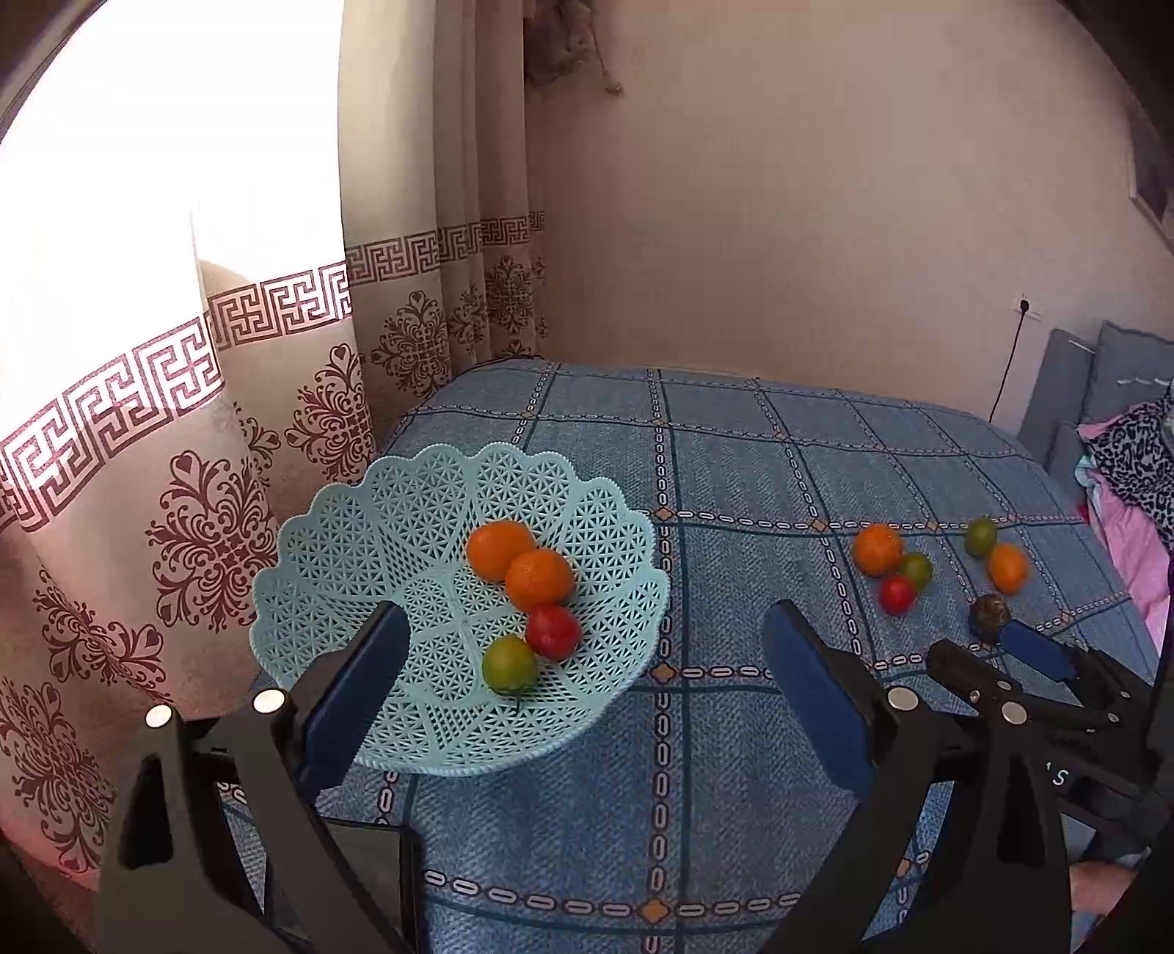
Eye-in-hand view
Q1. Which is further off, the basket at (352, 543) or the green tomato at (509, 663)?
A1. The basket

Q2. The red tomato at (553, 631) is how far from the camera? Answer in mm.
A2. 215 millimetres

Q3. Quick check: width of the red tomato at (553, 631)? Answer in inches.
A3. 1.1 inches

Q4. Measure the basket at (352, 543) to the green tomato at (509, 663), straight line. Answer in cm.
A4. 13.4 centimetres

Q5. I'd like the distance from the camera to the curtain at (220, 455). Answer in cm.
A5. 20.7 centimetres

